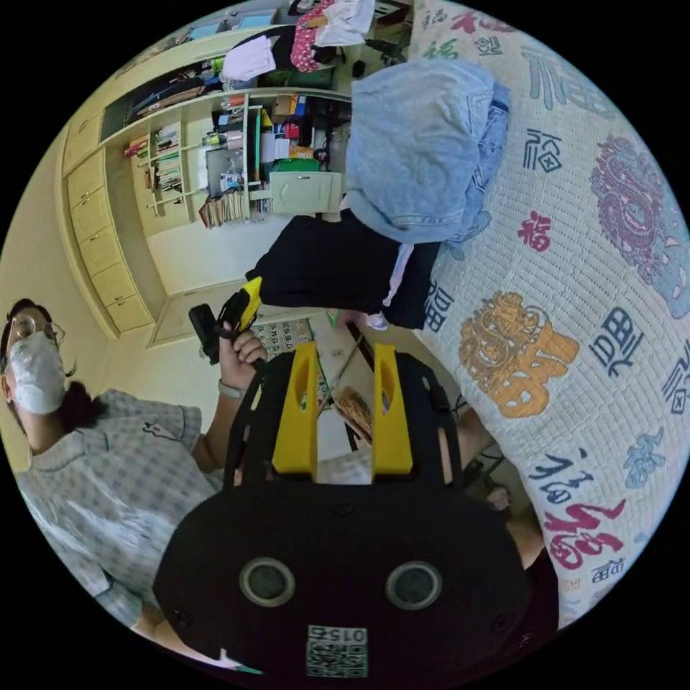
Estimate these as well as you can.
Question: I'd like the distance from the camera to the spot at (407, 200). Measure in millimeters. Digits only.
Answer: 219

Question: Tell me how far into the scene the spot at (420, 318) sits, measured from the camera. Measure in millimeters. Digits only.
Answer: 388

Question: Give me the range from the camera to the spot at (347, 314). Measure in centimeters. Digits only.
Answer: 166.3

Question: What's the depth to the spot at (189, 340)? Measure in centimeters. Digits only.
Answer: 161.8

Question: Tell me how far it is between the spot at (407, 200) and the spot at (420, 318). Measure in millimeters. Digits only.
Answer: 225

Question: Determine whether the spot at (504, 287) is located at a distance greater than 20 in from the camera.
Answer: No

